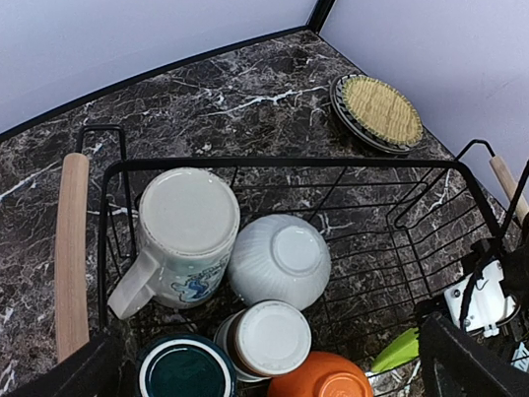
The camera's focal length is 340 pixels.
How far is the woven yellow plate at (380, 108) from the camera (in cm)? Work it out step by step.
True span ≈ 17.7 cm
Opposite edges: (345, 83), (420, 138)
Span in the image = √((420 - 345)² + (138 - 83)²) = 93 px
Distance = focal length × true span / span in the image = 340 × 17.7 / 93 = 64.7 cm
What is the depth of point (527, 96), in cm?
56.1
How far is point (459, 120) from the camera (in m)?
0.705
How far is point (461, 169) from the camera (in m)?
0.393
